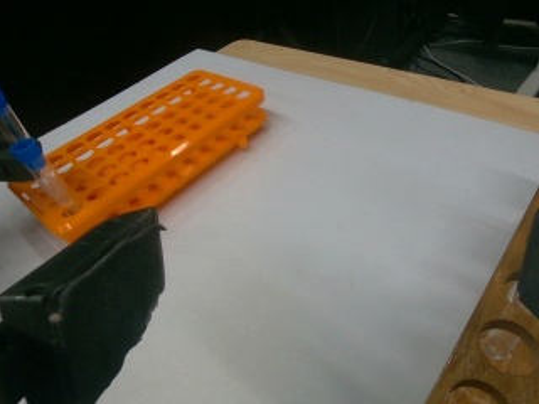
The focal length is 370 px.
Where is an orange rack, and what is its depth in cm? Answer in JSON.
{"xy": [125, 164], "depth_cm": 33.9}
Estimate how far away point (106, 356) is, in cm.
6.4
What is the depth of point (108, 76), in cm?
99.9
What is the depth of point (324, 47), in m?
1.571
